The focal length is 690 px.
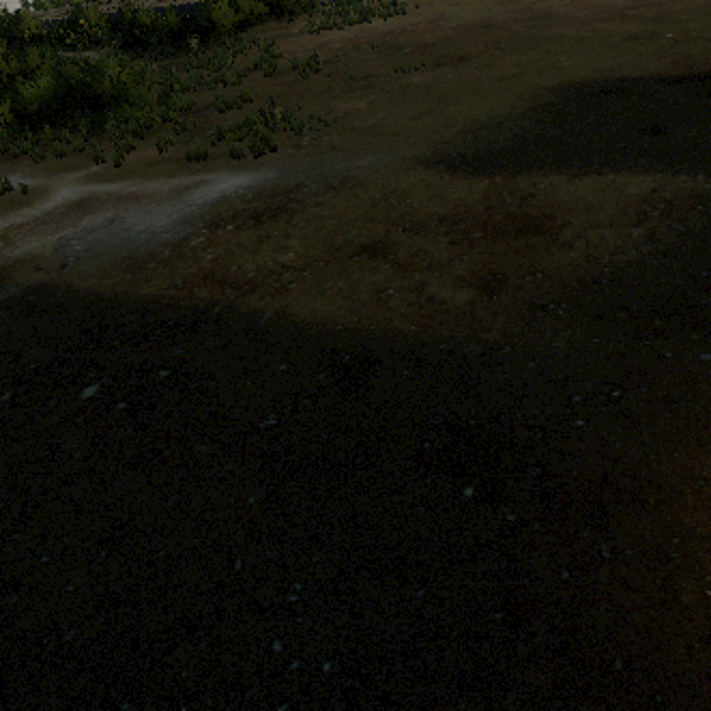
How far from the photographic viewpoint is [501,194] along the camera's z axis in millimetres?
9049

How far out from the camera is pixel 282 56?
74.6ft

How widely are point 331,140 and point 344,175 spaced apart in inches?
101

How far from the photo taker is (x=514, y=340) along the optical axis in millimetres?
5996

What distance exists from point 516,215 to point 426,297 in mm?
2134

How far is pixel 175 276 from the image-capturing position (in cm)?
888

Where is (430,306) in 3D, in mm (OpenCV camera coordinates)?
(774, -502, 6904)

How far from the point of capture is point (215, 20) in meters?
27.8

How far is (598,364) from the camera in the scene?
17.7ft

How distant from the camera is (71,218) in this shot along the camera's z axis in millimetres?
12272

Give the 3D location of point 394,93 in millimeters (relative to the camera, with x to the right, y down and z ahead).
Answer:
(930, -6054, 15839)

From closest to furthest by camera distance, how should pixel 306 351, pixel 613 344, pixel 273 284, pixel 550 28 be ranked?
1. pixel 613 344
2. pixel 306 351
3. pixel 273 284
4. pixel 550 28

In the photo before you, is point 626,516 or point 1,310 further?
point 1,310

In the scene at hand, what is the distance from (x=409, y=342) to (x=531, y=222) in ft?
9.24

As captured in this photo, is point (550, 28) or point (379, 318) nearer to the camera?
point (379, 318)

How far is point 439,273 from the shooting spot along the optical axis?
748 cm

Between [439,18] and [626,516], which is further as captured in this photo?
[439,18]

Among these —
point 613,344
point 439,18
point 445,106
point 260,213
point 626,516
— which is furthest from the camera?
point 439,18

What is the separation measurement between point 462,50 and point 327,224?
11710mm

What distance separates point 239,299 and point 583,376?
13.5 feet

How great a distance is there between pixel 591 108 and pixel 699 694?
432 inches

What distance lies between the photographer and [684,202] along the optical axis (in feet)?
25.2

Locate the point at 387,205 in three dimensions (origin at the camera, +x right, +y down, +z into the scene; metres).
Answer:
(0.47, -2.10, 9.56)
